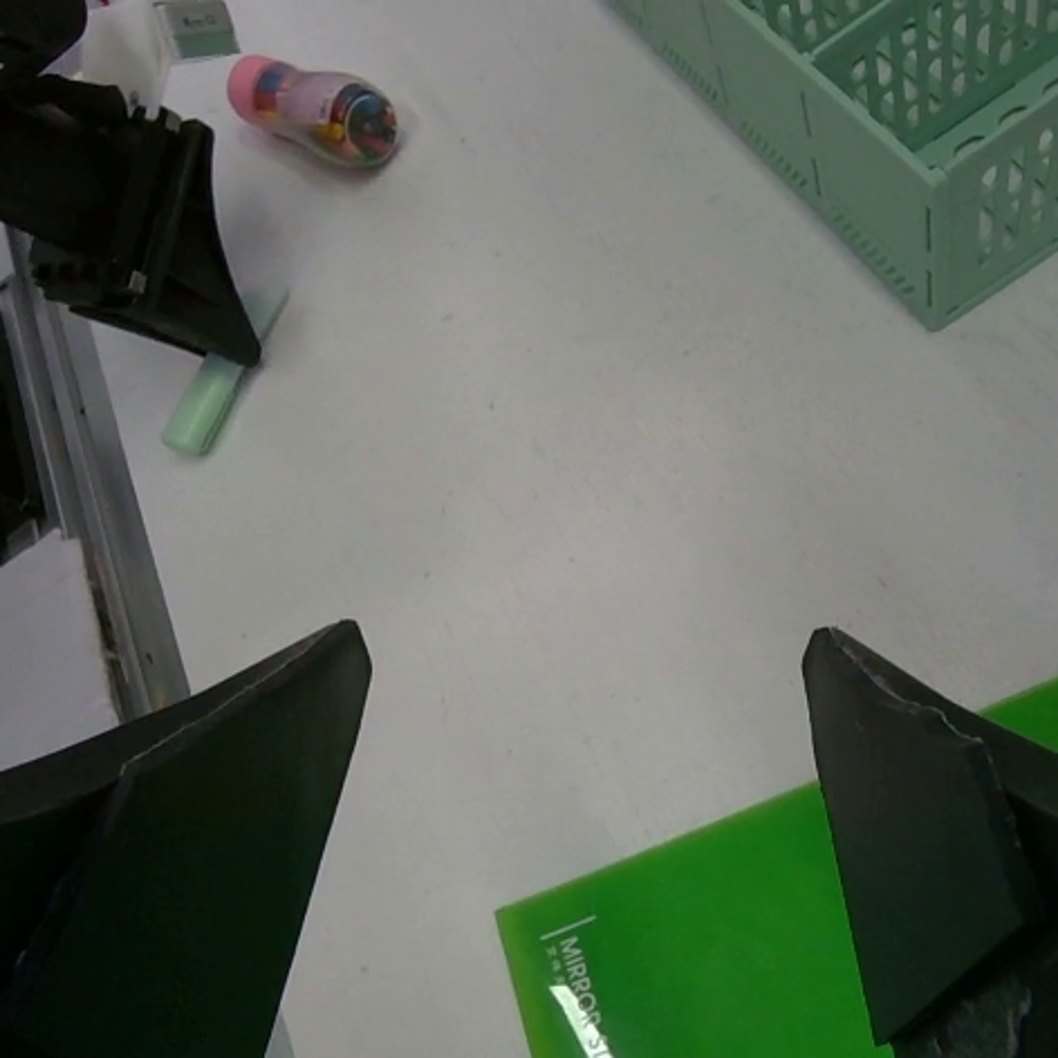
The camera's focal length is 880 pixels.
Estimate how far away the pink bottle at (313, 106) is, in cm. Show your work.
Actual size ≈ 4.6 cm
Endpoints: (297, 144), (329, 73)
Size in pixels = √((329 - 297)² + (144 - 73)²) = 78 px
Depth = focal length · actual size / size in pixels = 880 · 4.6 / 78 = 51.9 cm
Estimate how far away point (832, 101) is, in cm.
32.5
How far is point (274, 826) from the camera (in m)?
0.112
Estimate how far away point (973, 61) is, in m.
0.378
